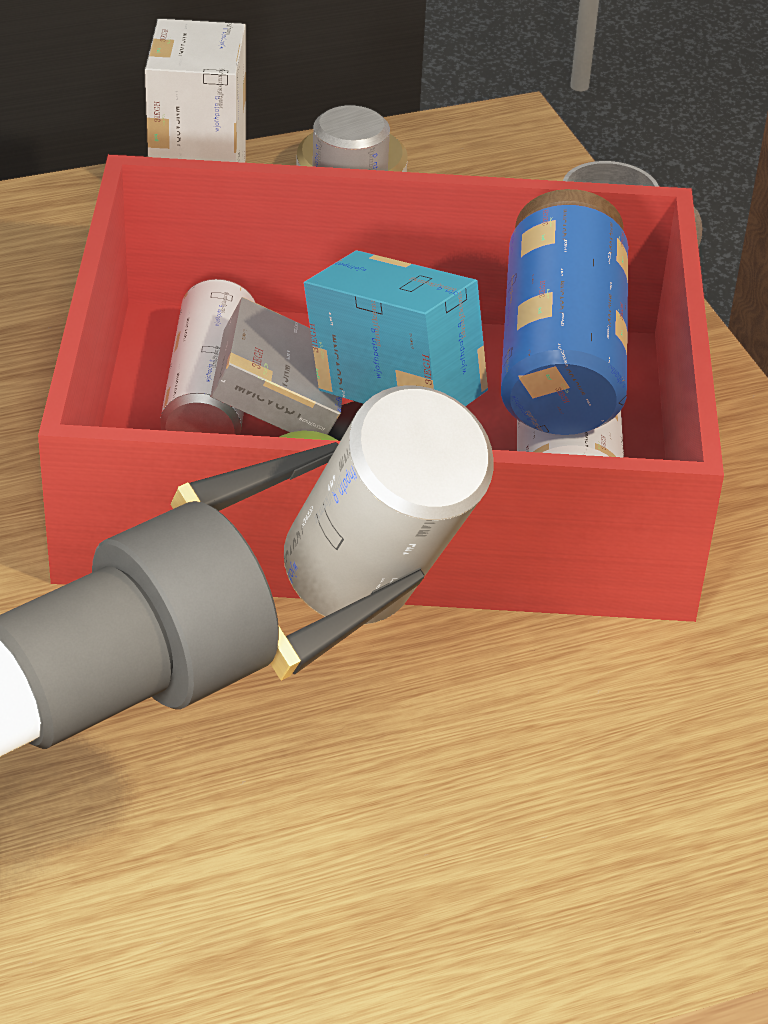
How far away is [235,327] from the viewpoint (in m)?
1.404

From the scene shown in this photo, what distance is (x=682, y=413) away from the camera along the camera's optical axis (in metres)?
1.384

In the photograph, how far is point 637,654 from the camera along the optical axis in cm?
132.4

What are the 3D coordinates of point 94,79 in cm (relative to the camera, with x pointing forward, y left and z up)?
(196.9, 26.2, 39.1)

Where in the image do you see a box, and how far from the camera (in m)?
(196,91), 1.577 m

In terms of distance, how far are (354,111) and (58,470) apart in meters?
0.386

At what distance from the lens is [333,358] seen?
1369mm

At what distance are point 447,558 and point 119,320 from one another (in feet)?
1.112

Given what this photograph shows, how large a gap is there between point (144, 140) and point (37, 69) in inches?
5.21

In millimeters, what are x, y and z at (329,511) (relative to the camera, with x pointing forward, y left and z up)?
(971, 24, 0)

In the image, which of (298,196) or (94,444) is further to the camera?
(298,196)

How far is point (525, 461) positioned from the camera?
1.269 meters

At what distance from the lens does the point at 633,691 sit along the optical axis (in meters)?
1.301

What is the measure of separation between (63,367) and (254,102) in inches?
31.16

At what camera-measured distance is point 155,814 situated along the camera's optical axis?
121.6 centimetres

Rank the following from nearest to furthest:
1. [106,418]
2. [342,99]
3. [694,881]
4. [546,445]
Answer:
1. [694,881]
2. [546,445]
3. [106,418]
4. [342,99]

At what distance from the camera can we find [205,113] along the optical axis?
158.9 centimetres

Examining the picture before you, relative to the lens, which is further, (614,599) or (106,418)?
(106,418)
